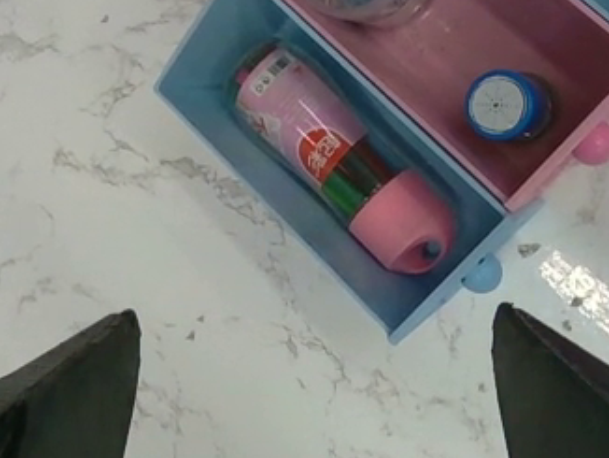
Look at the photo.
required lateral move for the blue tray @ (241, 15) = left
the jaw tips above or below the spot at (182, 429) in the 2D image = above
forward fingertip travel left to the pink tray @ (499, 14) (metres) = 0.22
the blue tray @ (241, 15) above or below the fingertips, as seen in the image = above
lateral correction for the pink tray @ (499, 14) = right
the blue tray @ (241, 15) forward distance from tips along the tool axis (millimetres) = 224
